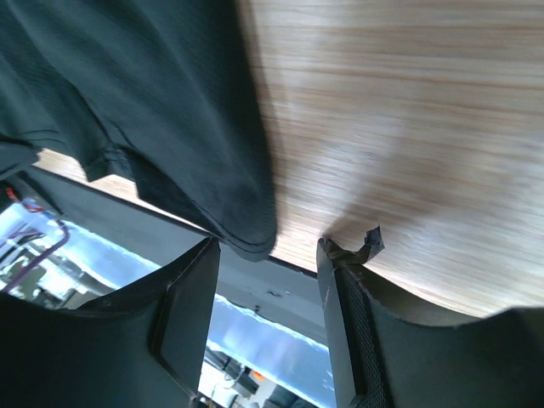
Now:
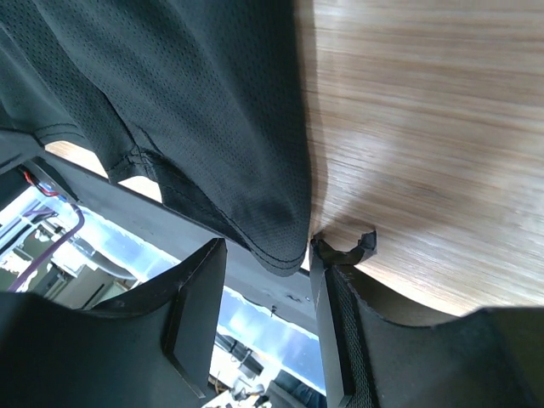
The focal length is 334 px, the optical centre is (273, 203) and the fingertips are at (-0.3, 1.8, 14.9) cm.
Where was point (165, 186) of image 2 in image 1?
[140, 180]
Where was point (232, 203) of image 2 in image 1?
[203, 192]
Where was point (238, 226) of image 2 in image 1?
[210, 214]
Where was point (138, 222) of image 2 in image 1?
[121, 230]
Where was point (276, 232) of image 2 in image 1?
[244, 215]
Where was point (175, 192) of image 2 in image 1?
[150, 185]
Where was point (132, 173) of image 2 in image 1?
[108, 171]
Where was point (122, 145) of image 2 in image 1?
[97, 141]
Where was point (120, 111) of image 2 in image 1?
[92, 106]
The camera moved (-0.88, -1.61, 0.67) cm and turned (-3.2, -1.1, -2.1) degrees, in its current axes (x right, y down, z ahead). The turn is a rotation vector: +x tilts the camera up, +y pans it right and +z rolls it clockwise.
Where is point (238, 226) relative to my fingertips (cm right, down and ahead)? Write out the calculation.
In image 1: (210, 214)
Lens distortion: small
Corrected for the turn = (210, 214) rotated by (3.2, 1.1, 2.1) degrees = (217, 193)
Disparity in y = 193 - 226 = -33 px
Pixels from centre = 193 - 203 = -10 px
Depth = (focal length · move down - pixels from centre · move ahead) / disparity = (334 · (-1.61) - (-10) · 0.67) / (-33) = (-537.74 - (-6.7)) / (-33) = -531.04 / (-33) = 16.1 cm
Right of the camera = (x - centre x) · depth / focal length = (238 - 273) · 16.1 / 334 = -1.7 cm
Down from the camera = (y - centre y) · depth / focal length = (226 - 203) · 16.1 / 334 = 1.1 cm
Offset = (right, down, depth) - fingertips = (-1.7, 1.1, 16.1) - (-0.3, 1.8, 14.9) = (-1.4, -0.7, 1.2) cm
Would closing now pinch that exact spot? maybe
